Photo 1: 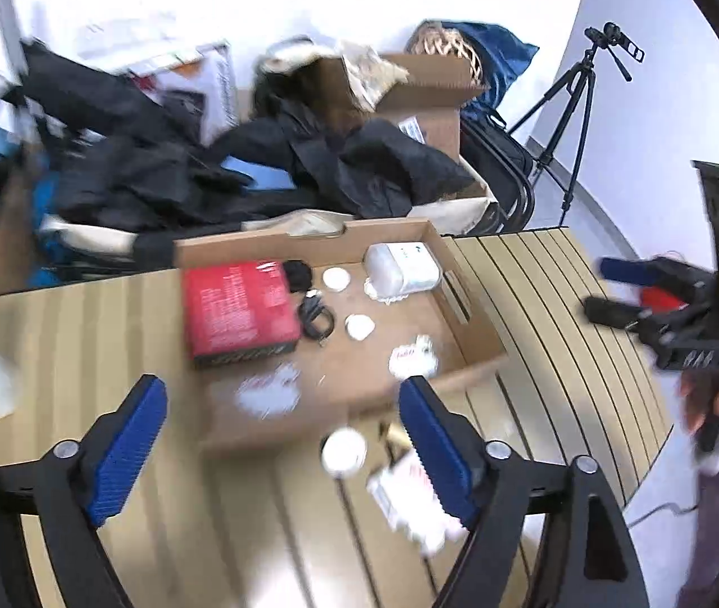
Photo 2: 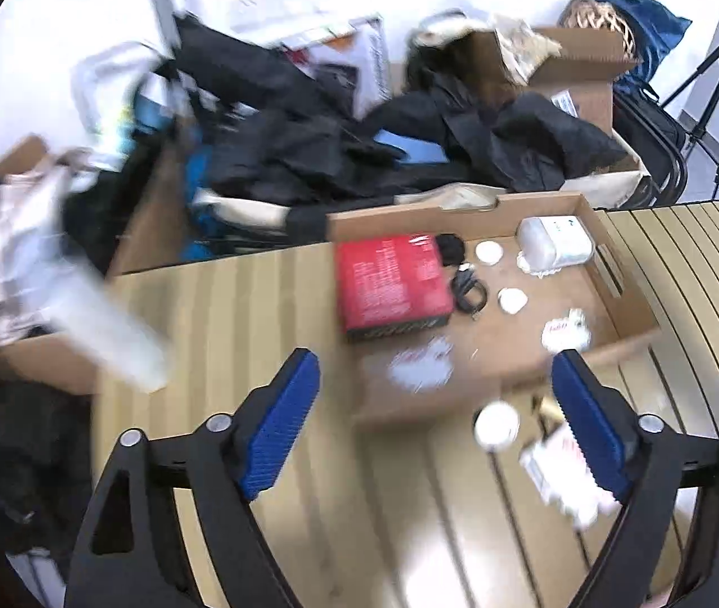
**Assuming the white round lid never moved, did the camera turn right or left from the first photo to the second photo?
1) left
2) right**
1

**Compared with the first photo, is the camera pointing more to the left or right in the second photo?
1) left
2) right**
1

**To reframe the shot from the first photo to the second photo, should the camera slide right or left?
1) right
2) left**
2

